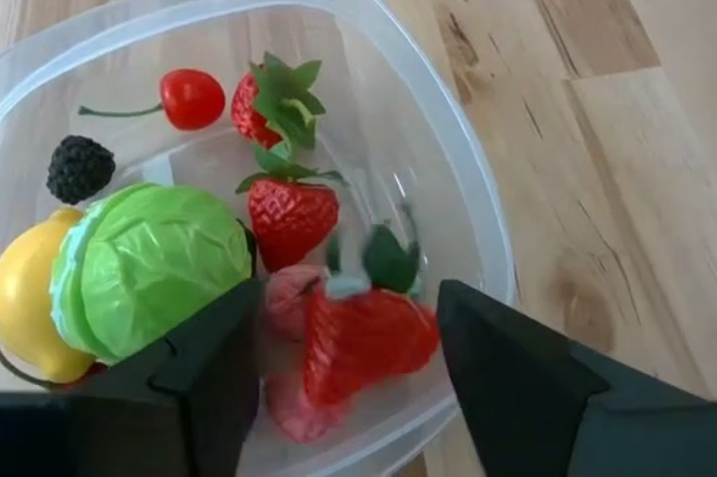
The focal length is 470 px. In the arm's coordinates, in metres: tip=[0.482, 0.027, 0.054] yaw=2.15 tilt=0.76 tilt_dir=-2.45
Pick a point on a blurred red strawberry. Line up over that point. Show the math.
Blurred red strawberry: pixel (367, 341)
Going straight down, the gripper lands at: (362, 317)
Gap right in the picture ~ 0.001 m
Gap up in the picture ~ -0.006 m
Picture right, in the arm's axes = (cos(yaw), sin(yaw)) = (cos(2.15), sin(2.15)) = (-0.547, 0.837)
Picture up, in the arm's axes = (-sin(yaw), cos(yaw)) = (-0.837, -0.547)
Move = gap right * picture right + gap up * picture up = 0.001 * (-0.547, 0.837) + (-0.006) * (-0.837, -0.547) = (0.004, 0.004) m
New position = tip + move = (0.482, 0.027) + (0.004, 0.004) = (0.486, 0.031) m
Length of the move = sqrt(0.004**2 + 0.004**2) = 0.006 m
Lined up to begin with (within 0.02 m)? 0.006 < 0.02, so yes
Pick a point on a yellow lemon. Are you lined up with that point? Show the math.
Yellow lemon: pixel (19, 305)
Going straight down, the gripper lands at: (362, 317)
Gap right in the picture ~ -0.101 m
Gap up in the picture ~ 0.006 m
Picture right, in the arm's axes = (cos(yaw), sin(yaw)) = (cos(2.15), sin(2.15)) = (-0.547, 0.837)
Picture up, in the arm's axes = (-sin(yaw), cos(yaw)) = (-0.837, -0.547)
Move = gap right * picture right + gap up * picture up = -0.101 * (-0.547, 0.837) + 0.006 * (-0.837, -0.547) = (0.050, -0.088) m
New position = tip + move = (0.482, 0.027) + (0.050, -0.088) = (0.532, -0.061) m
Length of the move = sqrt(0.050**2 + (-0.088)**2) = 0.101 m
Lined up (within 0.02 m)? 0.101 >= 0.02, so no
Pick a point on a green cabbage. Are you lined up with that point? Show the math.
Green cabbage: pixel (150, 270)
Going straight down, the gripper lands at: (362, 317)
Gap right in the picture ~ -0.052 m
Gap up in the picture ~ 0.009 m
Picture right, in the arm's axes = (cos(yaw), sin(yaw)) = (cos(2.15), sin(2.15)) = (-0.547, 0.837)
Picture up, in the arm's axes = (-sin(yaw), cos(yaw)) = (-0.837, -0.547)
Move = gap right * picture right + gap up * picture up = -0.052 * (-0.547, 0.837) + 0.009 * (-0.837, -0.547) = (0.021, -0.048) m
New position = tip + move = (0.482, 0.027) + (0.021, -0.048) = (0.503, -0.021) m
Length of the move = sqrt(0.021**2 + (-0.048)**2) = 0.052 m
Lined up (within 0.02 m)? 0.052 >= 0.02, so no
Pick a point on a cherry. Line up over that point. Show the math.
Cherry: pixel (193, 96)
Going straight down, the gripper lands at: (362, 317)
Gap right in the picture ~ -0.063 m
Gap up in the picture ~ 0.092 m
Picture right, in the arm's axes = (cos(yaw), sin(yaw)) = (cos(2.15), sin(2.15)) = (-0.547, 0.837)
Picture up, in the arm's axes = (-sin(yaw), cos(yaw)) = (-0.837, -0.547)
Move = gap right * picture right + gap up * picture up = -0.063 * (-0.547, 0.837) + 0.092 * (-0.837, -0.547) = (-0.043, -0.103) m
New position = tip + move = (0.482, 0.027) + (-0.043, -0.103) = (0.439, -0.076) m
Length of the move = sqrt((-0.043)**2 + (-0.103)**2) = 0.112 m
Lined up to begin with (within 0.02 m)? 0.112 >= 0.02, so no
